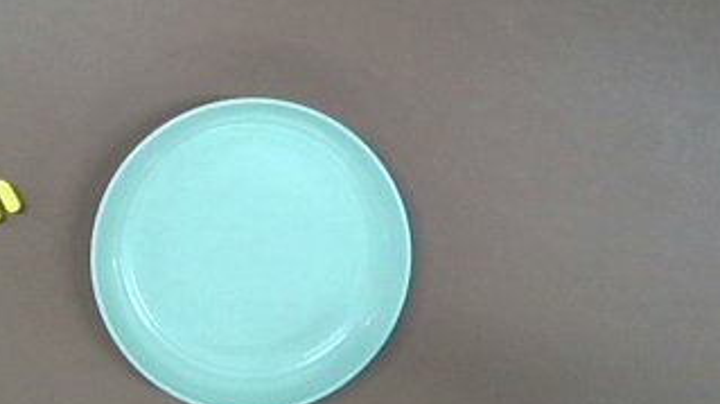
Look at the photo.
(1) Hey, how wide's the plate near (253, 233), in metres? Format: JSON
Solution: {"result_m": 0.202}
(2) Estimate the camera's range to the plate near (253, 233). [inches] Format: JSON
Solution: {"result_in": 22.1}
